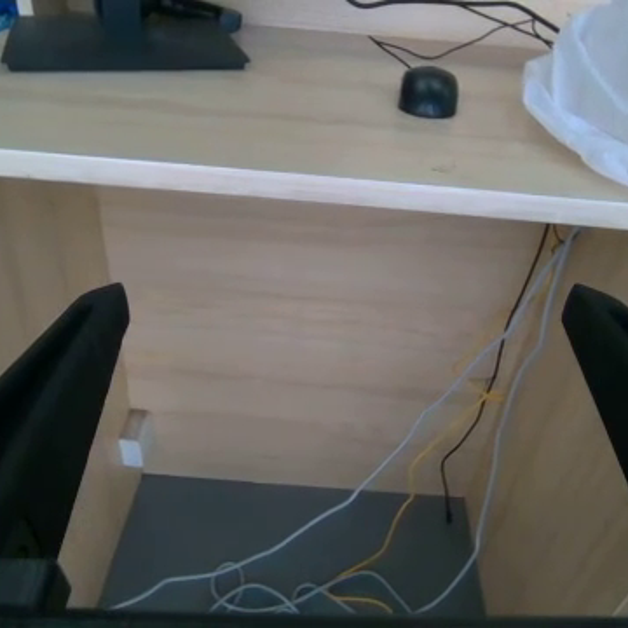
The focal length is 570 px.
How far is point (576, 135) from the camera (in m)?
0.42
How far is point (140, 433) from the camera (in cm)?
121.7
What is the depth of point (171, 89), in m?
0.52
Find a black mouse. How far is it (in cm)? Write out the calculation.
Position in the image: (431, 88)
Opposite edges: (402, 92), (457, 92)
Span in the image = 457 − 402 = 55 px
Real span ≈ 5.0 cm
Depth = focal length × real span ÷ span in the image = 570 × 5.0 ÷ 55 = 51.8 cm
